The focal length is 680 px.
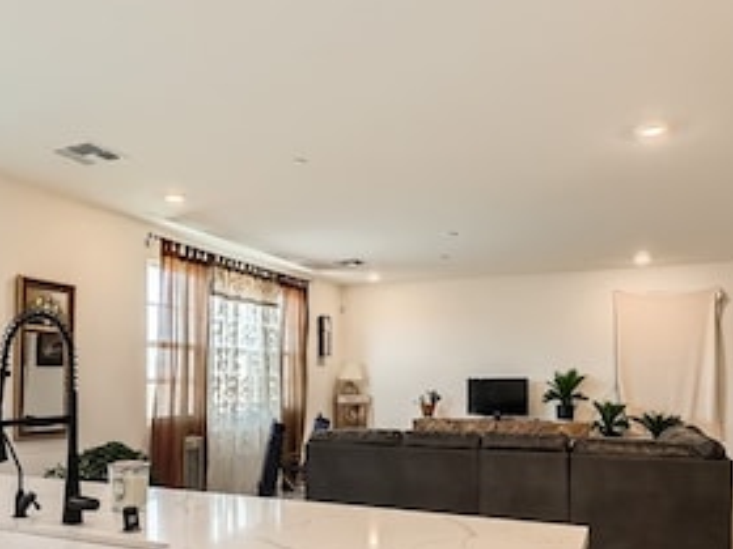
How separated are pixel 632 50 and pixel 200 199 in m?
2.96

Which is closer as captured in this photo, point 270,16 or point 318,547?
point 318,547

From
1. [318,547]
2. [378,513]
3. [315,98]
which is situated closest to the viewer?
[318,547]

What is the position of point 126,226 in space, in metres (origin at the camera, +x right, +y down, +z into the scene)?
(-1.88, -0.35, 5.22)

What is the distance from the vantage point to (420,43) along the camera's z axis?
2.72m

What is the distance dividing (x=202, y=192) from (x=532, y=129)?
2.17 m

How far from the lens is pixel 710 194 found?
488 cm

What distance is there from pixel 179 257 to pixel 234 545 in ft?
15.0

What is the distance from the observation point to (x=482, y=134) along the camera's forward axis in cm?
368

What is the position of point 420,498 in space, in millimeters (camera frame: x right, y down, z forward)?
(353, 1556, 4543)

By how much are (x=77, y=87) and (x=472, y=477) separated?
3271mm

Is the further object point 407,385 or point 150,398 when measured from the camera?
point 407,385

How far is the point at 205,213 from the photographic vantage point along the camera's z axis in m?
5.17

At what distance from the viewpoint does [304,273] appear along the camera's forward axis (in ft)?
26.5

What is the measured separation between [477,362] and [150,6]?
6.72m

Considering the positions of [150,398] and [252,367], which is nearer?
[150,398]

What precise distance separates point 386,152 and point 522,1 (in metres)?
1.55

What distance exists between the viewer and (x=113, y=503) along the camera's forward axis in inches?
67.3

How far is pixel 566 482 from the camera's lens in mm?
4256

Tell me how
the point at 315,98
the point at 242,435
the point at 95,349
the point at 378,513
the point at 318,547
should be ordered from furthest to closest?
the point at 242,435 → the point at 95,349 → the point at 315,98 → the point at 378,513 → the point at 318,547

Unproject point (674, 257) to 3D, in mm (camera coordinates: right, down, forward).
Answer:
(3114, -114, 7357)

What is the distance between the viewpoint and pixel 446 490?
4.49 metres

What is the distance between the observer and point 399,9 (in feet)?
8.13
